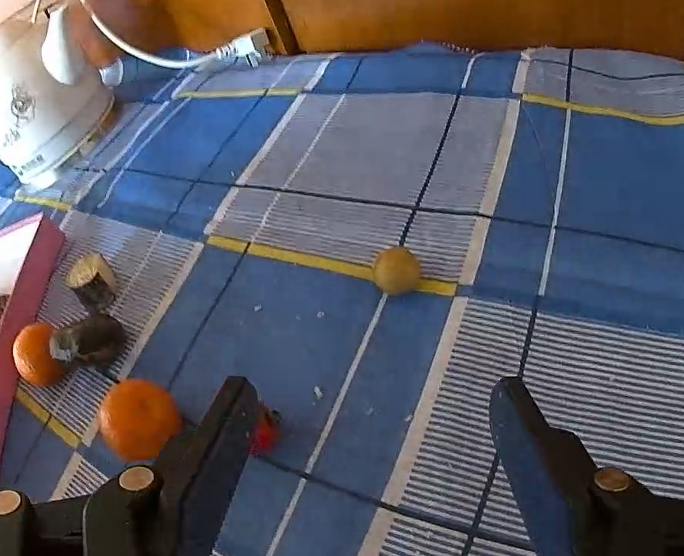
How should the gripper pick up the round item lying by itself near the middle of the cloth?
Close the jaws slowly and evenly on both sides, since it could roll away if nudged.
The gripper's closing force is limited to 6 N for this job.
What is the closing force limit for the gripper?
6 N
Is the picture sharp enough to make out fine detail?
Only partly, as the image is somewhat soft and grainy, though the main objects are still easy to tell apart.
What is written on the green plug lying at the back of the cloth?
The plug at the back is white, not green, and no writing can be made out on it.
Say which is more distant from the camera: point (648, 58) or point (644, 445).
point (648, 58)
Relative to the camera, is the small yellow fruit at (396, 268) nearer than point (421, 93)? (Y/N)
Y
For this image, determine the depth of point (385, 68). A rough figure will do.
36 cm
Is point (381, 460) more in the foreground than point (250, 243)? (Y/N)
Y
